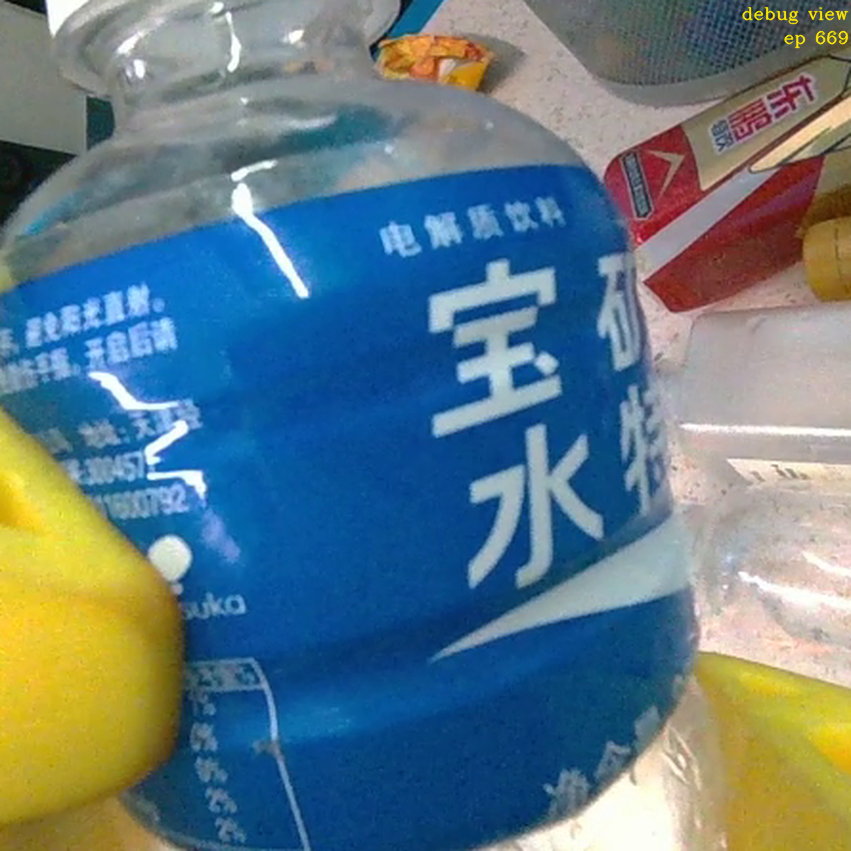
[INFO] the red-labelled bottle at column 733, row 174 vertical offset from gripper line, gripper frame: Up by 29 mm
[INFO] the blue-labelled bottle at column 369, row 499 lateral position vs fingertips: Left by 4 mm
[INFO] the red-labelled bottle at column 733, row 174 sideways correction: Right by 117 mm
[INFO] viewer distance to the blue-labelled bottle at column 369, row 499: 59 mm
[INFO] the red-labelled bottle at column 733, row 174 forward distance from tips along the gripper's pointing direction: 217 mm
